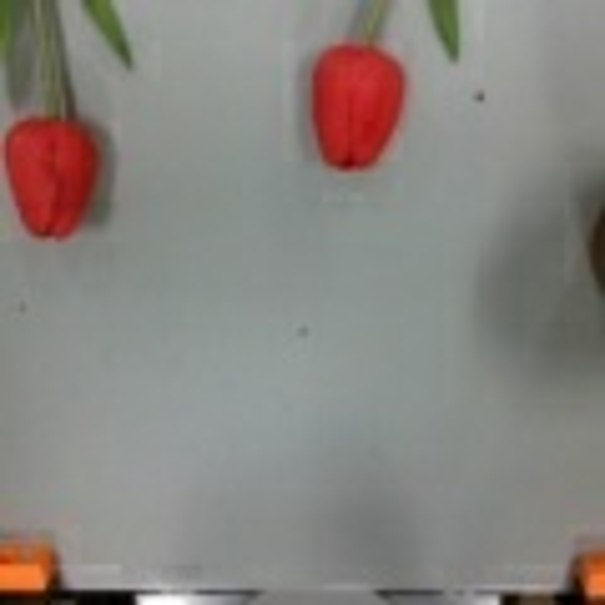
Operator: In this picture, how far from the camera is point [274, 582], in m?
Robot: approximately 0.397 m
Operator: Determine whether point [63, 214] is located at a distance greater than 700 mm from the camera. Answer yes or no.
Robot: no
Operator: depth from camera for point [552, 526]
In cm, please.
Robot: approximately 38.3 cm
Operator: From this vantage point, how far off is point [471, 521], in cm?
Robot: approximately 38.2 cm
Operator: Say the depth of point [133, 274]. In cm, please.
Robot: approximately 33.0 cm
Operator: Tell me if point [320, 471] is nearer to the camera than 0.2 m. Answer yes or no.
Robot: no
